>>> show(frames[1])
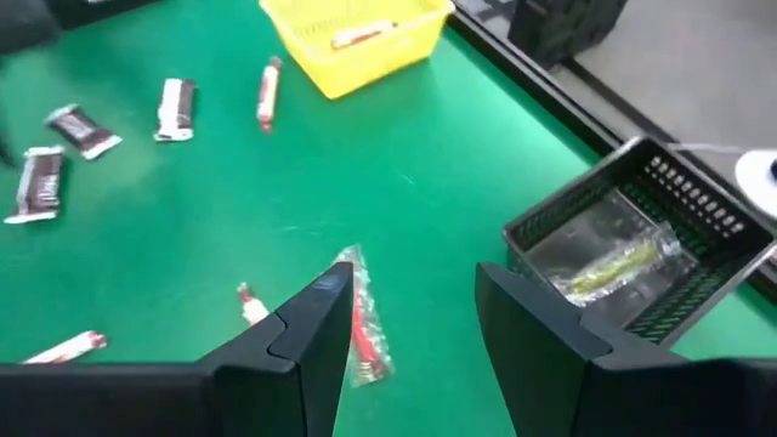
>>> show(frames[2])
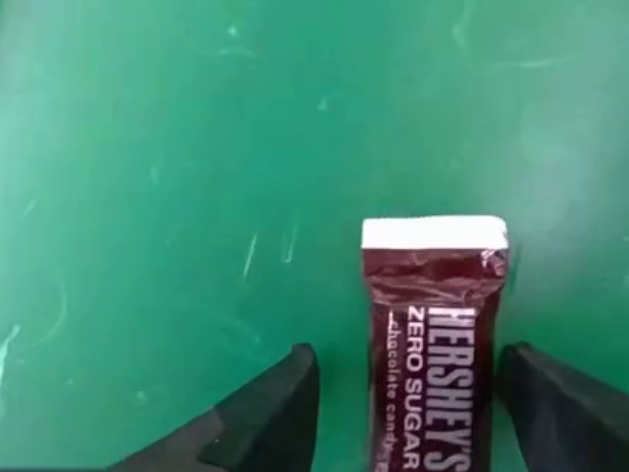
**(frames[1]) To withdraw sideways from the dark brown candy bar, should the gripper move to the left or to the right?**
right

